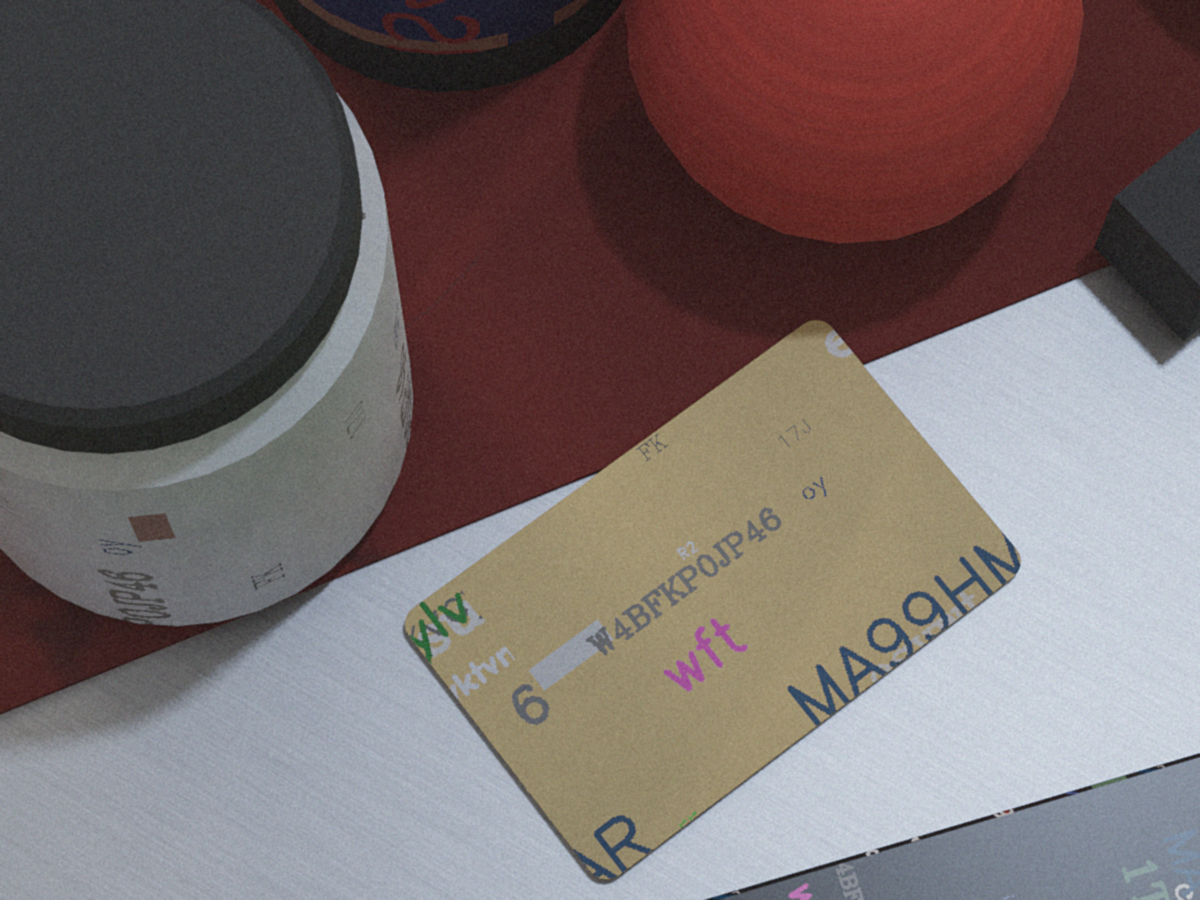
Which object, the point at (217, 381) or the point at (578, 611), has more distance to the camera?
The point at (578, 611)
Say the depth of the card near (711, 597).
~51.4 cm
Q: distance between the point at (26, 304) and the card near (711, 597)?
~13.5 cm
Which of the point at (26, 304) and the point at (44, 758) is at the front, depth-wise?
The point at (26, 304)
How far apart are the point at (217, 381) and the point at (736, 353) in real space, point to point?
~12.7 cm
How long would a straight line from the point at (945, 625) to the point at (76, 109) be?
~16.5 cm
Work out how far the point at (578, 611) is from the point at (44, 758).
~8.7 cm
